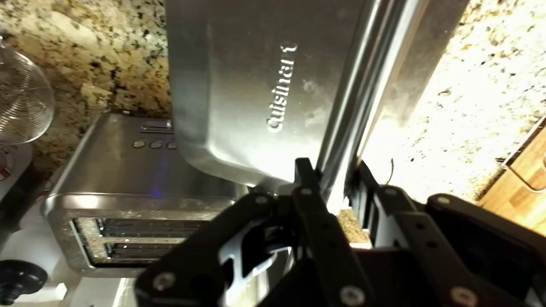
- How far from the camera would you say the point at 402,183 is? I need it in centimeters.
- 68.8 cm.
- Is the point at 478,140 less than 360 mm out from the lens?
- Nope.
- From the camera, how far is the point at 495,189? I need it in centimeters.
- 69.8 cm.
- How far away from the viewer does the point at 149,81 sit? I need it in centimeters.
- 48.6 cm.
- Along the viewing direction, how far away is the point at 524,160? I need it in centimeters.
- 63.8 cm.
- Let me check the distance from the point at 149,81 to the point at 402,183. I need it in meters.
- 0.546 m.
